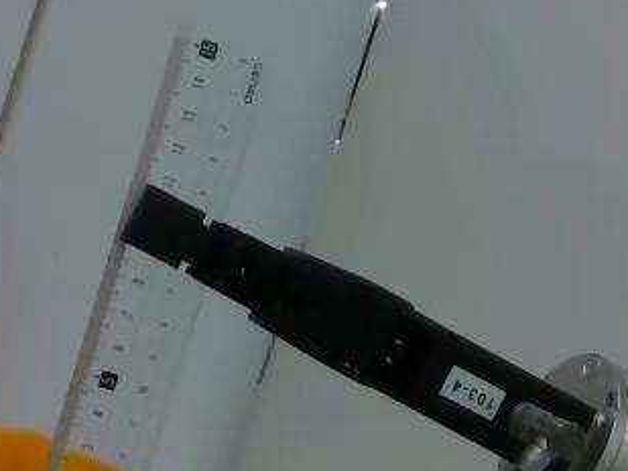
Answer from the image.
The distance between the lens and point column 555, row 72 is 905 millimetres.
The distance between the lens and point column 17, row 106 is 577 millimetres.
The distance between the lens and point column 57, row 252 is 647 millimetres.
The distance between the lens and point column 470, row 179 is 919 millimetres.
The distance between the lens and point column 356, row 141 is 953 millimetres.
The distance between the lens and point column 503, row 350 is 899 millimetres.
